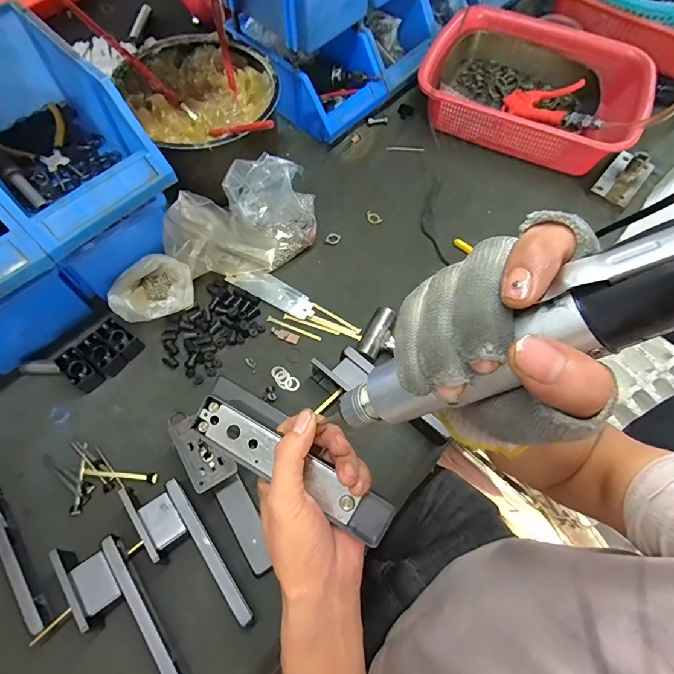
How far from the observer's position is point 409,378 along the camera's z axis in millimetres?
201

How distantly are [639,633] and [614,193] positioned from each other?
0.66 meters

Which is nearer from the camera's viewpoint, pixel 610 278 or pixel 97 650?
pixel 610 278

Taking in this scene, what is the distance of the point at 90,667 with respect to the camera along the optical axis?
0.41m

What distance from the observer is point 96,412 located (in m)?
0.52

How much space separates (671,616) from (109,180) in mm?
573

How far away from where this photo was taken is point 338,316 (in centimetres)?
58.8

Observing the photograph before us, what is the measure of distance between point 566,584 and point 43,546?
1.738 feet

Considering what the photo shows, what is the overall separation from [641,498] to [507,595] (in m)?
0.18

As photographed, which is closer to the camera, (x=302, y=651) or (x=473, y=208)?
(x=302, y=651)

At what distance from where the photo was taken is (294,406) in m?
0.53

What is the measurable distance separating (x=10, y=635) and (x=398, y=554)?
440 millimetres

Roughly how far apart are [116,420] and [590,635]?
1.700ft

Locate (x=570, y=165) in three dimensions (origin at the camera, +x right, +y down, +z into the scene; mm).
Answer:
(383, -282, 676)

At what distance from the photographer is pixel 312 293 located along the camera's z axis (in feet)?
1.97

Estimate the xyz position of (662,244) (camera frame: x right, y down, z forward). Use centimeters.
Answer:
(11.2, -3.2, 14.1)

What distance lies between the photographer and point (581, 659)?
272mm

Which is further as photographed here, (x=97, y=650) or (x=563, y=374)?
(x=97, y=650)

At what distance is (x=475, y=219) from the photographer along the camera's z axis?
0.66 meters

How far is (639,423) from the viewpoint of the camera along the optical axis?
639 millimetres

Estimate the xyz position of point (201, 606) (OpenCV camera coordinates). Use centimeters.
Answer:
(-14.6, 28.9, 44.3)

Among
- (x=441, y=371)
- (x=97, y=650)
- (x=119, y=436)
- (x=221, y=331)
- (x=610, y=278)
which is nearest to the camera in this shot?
(x=610, y=278)

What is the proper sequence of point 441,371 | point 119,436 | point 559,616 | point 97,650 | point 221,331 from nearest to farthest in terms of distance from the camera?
point 441,371, point 559,616, point 97,650, point 119,436, point 221,331
